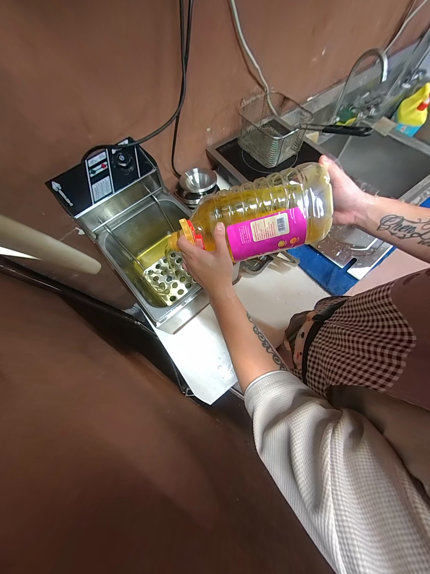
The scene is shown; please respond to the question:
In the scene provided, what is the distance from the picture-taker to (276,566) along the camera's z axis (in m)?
0.193

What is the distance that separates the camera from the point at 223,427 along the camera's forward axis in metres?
0.481

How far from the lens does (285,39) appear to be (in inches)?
31.60

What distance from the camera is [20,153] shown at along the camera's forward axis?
46.5cm

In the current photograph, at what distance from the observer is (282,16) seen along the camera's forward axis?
70.4cm

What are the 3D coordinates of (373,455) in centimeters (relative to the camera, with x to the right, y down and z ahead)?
(14.5, 15.4, 17.0)

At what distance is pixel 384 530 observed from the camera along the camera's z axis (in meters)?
0.136

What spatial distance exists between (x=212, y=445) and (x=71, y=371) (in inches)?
11.12

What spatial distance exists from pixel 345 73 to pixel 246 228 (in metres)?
1.230

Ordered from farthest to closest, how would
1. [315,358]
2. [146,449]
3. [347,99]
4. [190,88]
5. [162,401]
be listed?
1. [347,99]
2. [190,88]
3. [162,401]
4. [315,358]
5. [146,449]

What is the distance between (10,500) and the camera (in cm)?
12.0

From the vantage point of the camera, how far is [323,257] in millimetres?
646

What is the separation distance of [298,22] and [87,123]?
941mm

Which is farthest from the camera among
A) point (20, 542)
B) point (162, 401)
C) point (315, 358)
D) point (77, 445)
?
point (162, 401)

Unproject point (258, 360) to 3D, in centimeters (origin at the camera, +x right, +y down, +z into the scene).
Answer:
(7.0, 11.6, 29.4)

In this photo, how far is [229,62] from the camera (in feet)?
1.907

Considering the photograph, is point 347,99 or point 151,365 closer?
point 151,365

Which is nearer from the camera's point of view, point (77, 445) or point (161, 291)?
point (77, 445)

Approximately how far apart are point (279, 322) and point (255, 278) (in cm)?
16.5

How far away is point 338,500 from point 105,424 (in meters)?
0.247

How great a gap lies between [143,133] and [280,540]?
953mm

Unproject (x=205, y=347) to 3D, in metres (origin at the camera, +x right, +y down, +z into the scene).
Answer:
(-0.029, 0.184, 0.567)

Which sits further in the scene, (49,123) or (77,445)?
(49,123)
